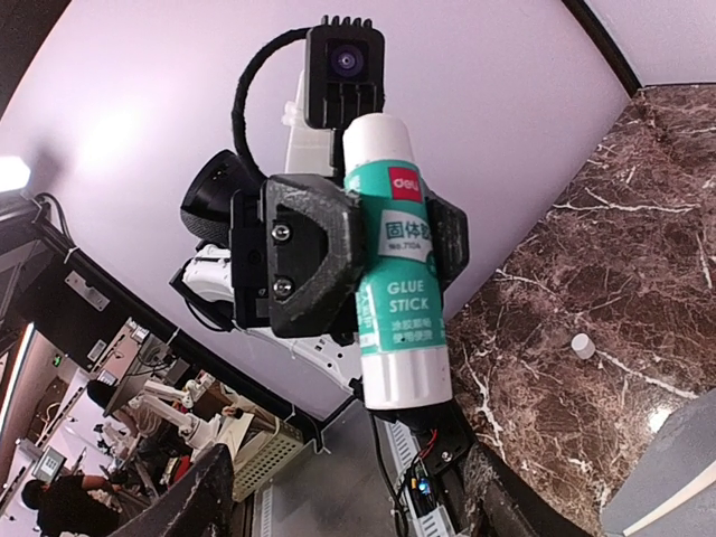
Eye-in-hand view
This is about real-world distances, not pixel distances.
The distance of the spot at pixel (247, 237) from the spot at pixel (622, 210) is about 54.9 centimetres.
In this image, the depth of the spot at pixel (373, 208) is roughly 10.1 centimetres.
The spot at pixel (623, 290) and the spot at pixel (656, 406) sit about 16.7 centimetres from each other.
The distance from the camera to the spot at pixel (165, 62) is 52.3 centimetres.
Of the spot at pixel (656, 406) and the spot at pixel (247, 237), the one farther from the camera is the spot at pixel (656, 406).
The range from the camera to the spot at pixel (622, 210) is 46.6 centimetres.
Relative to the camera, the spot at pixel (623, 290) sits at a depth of 39.5 centimetres.
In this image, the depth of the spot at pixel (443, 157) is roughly 62.2 centimetres.
